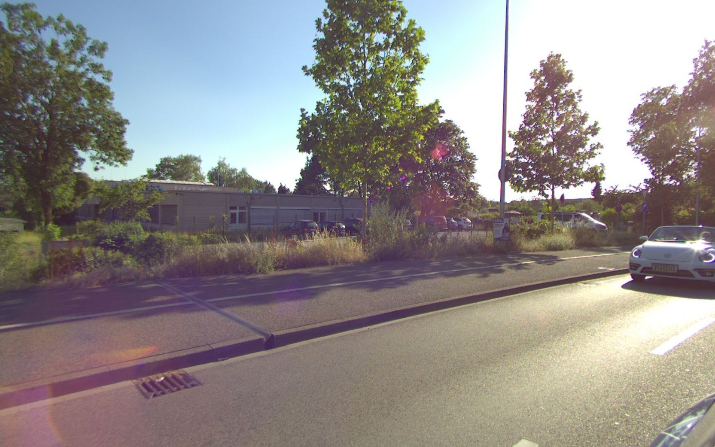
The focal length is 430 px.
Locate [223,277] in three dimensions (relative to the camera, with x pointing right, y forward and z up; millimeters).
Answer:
(-2685, 8368, -1030)

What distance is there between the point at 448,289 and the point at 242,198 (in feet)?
123

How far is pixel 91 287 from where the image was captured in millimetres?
6901

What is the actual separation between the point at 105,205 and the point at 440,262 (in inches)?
697

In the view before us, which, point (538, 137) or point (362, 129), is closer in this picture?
point (362, 129)

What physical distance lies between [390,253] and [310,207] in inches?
1459

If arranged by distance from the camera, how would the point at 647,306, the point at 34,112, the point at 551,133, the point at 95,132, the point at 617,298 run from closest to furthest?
the point at 647,306 < the point at 617,298 < the point at 551,133 < the point at 34,112 < the point at 95,132

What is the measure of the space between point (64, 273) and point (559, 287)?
9953mm

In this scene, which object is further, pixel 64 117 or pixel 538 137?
pixel 64 117

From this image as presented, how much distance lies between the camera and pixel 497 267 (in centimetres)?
1163

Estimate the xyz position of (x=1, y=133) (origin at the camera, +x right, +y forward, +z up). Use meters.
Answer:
(-21.42, 24.43, 5.22)

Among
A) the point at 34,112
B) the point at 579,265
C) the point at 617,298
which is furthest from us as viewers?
the point at 34,112

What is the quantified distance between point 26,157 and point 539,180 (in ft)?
97.6

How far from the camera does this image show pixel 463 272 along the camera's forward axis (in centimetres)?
1027

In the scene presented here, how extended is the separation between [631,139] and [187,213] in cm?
4659

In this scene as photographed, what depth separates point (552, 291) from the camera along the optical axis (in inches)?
355

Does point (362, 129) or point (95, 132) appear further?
point (95, 132)

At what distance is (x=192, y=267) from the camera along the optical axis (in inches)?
343

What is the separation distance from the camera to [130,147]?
31.6 meters

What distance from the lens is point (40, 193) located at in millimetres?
26868

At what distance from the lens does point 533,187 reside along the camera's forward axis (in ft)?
68.9

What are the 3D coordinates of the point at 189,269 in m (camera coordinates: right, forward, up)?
(-3.51, 8.71, -0.93)

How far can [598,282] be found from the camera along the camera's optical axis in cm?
1039
